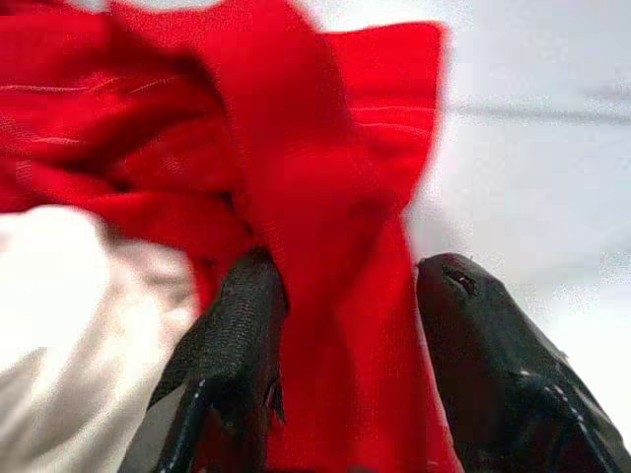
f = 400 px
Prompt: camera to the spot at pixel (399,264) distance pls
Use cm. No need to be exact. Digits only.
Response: 10

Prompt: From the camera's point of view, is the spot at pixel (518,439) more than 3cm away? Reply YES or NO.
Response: YES.

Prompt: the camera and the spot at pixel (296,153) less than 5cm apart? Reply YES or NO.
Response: NO.

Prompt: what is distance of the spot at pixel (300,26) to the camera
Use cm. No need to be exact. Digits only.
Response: 9

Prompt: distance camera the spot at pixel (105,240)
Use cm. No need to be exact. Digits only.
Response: 12

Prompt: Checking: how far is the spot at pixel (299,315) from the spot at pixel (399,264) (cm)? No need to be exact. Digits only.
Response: 3

